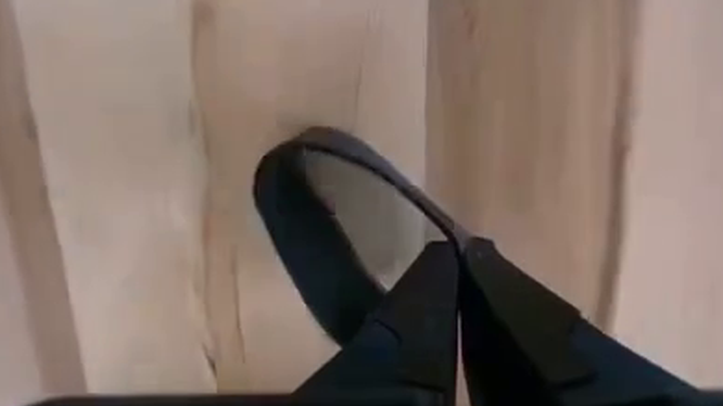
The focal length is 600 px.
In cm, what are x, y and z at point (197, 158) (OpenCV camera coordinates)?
(-3.7, -1.0, 13.9)

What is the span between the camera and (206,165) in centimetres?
13.9

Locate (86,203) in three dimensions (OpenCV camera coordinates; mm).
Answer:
(-65, 0, 147)

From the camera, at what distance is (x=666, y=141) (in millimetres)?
121

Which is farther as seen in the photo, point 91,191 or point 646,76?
point 91,191

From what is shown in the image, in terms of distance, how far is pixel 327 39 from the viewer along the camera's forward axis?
0.407ft

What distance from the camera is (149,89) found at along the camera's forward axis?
13.4 centimetres

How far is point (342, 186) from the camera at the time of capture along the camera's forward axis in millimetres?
136

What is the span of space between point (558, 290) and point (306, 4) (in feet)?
0.28

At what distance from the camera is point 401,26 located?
0.397 feet

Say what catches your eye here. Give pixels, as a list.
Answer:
- thin black band (306, 230)

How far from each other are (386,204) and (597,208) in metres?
0.05

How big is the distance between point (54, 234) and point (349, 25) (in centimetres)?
8.9

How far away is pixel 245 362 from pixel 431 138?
0.08 m

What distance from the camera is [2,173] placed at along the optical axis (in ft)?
0.48

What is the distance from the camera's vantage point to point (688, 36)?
0.370ft

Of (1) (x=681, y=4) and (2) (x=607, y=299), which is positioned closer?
(1) (x=681, y=4)
